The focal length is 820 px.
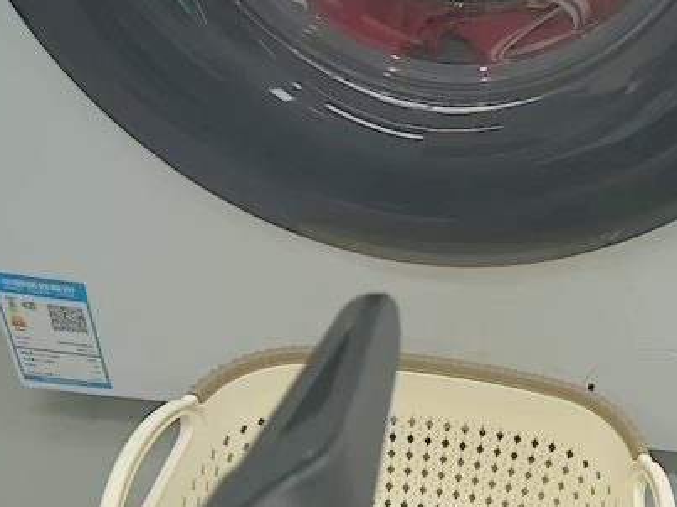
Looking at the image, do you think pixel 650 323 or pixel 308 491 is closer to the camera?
pixel 308 491

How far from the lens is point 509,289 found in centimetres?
54.6

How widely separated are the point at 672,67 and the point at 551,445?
269mm

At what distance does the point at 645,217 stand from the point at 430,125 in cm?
13.4

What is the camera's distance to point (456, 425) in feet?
1.849

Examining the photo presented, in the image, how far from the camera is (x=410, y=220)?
1.577 ft

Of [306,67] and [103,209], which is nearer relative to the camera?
[306,67]

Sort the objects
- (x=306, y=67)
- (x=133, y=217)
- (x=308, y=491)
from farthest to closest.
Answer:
(x=133, y=217)
(x=306, y=67)
(x=308, y=491)

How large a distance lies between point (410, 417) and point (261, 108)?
0.747 feet

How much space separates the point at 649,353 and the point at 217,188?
1.020 ft

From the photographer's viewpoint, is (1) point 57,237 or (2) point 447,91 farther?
(1) point 57,237

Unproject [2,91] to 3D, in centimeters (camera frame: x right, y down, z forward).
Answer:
(-19.3, -9.7, 54.3)

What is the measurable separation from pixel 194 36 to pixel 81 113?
0.104 meters

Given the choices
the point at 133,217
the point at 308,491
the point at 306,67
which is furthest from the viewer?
the point at 133,217

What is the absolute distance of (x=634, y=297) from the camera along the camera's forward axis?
0.531 metres

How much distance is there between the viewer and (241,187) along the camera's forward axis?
50.1cm

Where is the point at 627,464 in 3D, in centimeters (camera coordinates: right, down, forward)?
(17.7, 13.2, 48.8)

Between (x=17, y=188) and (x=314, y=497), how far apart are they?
53.9 centimetres

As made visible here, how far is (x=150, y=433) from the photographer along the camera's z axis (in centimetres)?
48.2

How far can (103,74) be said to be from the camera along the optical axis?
0.484 m

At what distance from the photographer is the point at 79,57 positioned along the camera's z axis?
48.1cm

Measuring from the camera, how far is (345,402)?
0.097m

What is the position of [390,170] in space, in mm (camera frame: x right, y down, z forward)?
(31, -47, 474)
